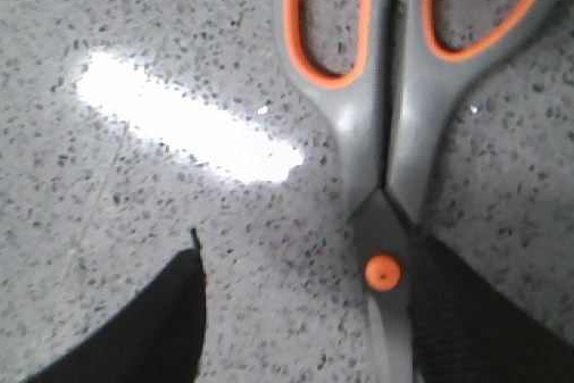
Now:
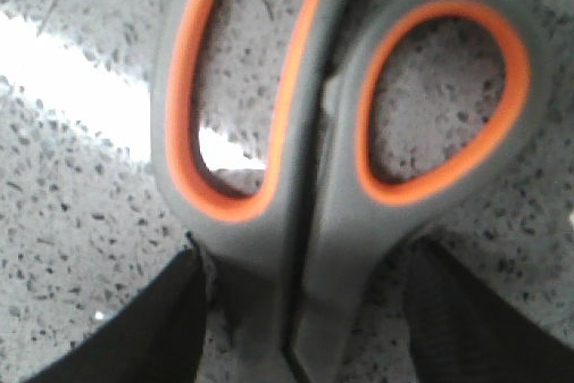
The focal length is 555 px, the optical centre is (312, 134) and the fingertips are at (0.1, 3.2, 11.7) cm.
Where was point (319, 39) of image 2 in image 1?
out of view
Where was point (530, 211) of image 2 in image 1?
[569, 66]
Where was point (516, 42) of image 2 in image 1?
out of view
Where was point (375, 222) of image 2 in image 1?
[443, 76]
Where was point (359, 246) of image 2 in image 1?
[432, 96]
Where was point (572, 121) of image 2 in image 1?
out of view
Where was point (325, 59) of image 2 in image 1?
out of view
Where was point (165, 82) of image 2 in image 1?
out of view
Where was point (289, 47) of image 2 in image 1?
out of view
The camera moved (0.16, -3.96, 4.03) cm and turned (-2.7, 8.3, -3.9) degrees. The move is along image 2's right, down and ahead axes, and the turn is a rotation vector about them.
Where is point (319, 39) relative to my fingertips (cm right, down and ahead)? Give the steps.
In image 1: out of view, so can't triangulate
Depth: about 11.0 cm
Right of the camera = (x - centre x) * depth / focal length = (319 - 312) * 11.0 / 555 = 0.1 cm
Down from the camera = (y - centre y) * depth / focal length = (39 - 134) * 11.0 / 555 = -1.9 cm
From the fingertips = (right, down, depth) - fingertips = (0.1, -1.9, 11.0) - (0.1, 3.2, 11.7) = (0.0, -5.1, -0.7) cm
Would the fingertips close on that exact spot? no
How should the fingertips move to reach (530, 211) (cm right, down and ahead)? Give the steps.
In image 1: (569, 66)
Lens distortion: small
Without the rotation = (569, 66) rotated by (2.7, -8.3, 3.9) degrees = (483, 58)
Shift in y = 58 - 211 = -153 px
Pixels from centre = 58 - 134 = -76 px
Depth = (focal length * move down - pixels from centre * move ahead) / shift = (555 * (-3.96) - (-76) * 4.03) / (-153) = (-2197.8 - (-306.28)) / (-153) = -1891.52 / (-153) = 12.4 cm
Right of the camera = (x - centre x) * depth / focal length = (530 - 312) * 12.4 / 555 = 4.9 cm
Down from the camera = (y - centre y) * depth / focal length = (211 - 134) * 12.4 / 555 = 1.7 cm
From the fingertips = (right, down, depth) - fingertips = (4.9, 1.7, 12.4) - (0.1, 3.2, 11.7) = (4.8, -1.5, 0.7) cm
Would the fingertips close on that exact spot? maybe
